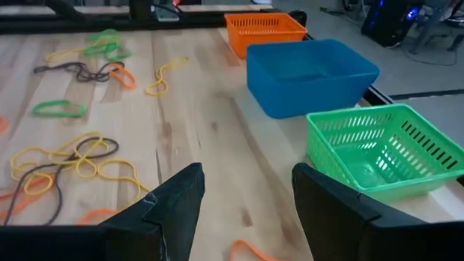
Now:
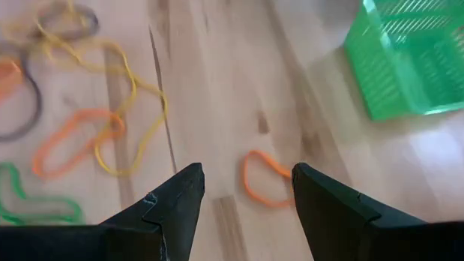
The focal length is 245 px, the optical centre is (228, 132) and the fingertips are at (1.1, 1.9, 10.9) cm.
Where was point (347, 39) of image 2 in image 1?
[307, 149]
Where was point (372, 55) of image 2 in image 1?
[324, 156]
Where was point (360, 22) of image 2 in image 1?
[311, 136]
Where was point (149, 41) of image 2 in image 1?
[155, 158]
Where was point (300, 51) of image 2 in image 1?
[273, 160]
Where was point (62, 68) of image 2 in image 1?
[84, 178]
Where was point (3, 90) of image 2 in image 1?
[36, 195]
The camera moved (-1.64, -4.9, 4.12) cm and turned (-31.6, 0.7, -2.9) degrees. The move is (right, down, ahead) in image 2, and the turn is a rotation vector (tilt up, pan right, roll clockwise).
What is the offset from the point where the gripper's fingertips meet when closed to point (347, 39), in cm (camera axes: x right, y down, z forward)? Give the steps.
Match in image 1: (307, 149)
Lens distortion: small
Corrected for the turn = (307, 149) rotated by (31.6, -0.7, 2.9) degrees = (316, 9)
Disparity in x = 316 - 347 = -31 px
Pixels from centre = 316 - 228 = 88 px
Depth = (focal length × move right - pixels from centre × move ahead) / disparity = (245 × (-1.64) - 88 × 4.12) / (-31) = (-401.8 - 362.56) / (-31) = -764.36 / (-31) = 24.7 cm
Right of the camera ≈ 12.1 cm
Down from the camera ≈ -9.5 cm
Offset = (right, down, depth) - fingertips = (12.1, -9.5, 24.7) - (1.1, 1.9, 10.9) = (11.0, -11.4, 13.8) cm
Between the fingers? no
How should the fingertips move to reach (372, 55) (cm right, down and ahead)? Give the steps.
Match in image 1: (324, 156)
Lens distortion: small
Corrected for the turn = (324, 156) rotated by (31.6, -0.7, 2.9) degrees = (332, 18)
Disparity in x = 332 - 372 = -40 px
Pixels from centre = 332 - 228 = 104 px
Depth = (focal length × move right - pixels from centre × move ahead) / disparity = (245 × (-1.64) - 104 × 4.12) / (-40) = (-401.8 - 428.48) / (-40) = -830.28 / (-40) = 20.8 cm
Right of the camera = (x - centre x) × depth / focal length = (372 - 228) × 20.8 / 245 = 12.2 cm
Down from the camera = (y - centre y) × depth / focal length = (55 - 132) × 20.8 / 245 = -6.5 cm
Offset = (right, down, depth) - fingertips = (12.2, -6.5, 20.8) - (1.1, 1.9, 10.9) = (11.1, -8.4, 9.9) cm
Between the fingers? no
